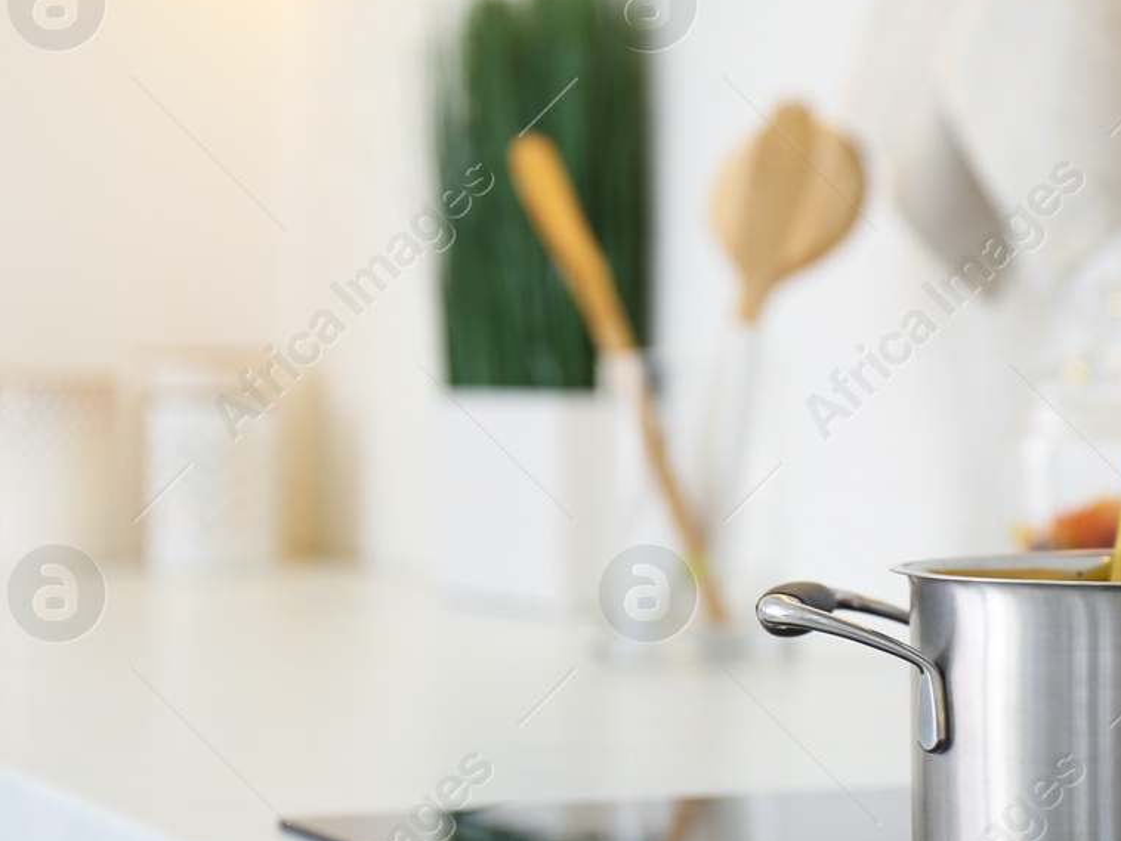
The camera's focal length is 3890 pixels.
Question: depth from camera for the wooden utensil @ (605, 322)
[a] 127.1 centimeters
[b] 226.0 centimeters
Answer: [b] 226.0 centimeters

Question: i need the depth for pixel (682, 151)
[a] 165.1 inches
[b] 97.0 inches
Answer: [b] 97.0 inches

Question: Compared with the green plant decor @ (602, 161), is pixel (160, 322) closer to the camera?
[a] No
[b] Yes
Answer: [a] No

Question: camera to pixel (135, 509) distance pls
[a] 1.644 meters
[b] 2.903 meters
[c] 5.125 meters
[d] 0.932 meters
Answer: [b] 2.903 meters

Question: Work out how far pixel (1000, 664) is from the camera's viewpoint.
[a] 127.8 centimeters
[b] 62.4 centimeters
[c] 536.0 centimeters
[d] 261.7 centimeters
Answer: [a] 127.8 centimeters

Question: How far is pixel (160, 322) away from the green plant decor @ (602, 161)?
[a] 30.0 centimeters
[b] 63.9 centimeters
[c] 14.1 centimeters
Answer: [b] 63.9 centimeters

